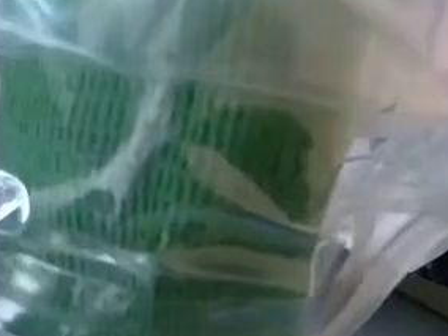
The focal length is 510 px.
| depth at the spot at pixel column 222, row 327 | 3.0 inches. |
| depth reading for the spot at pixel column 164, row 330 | 2.8 inches. |
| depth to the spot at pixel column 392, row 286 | 3.5 inches. |
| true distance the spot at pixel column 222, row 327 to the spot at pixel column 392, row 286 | 1.2 inches. |
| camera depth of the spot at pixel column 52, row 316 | 2.7 inches. |
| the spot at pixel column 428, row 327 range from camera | 3.2 inches. |
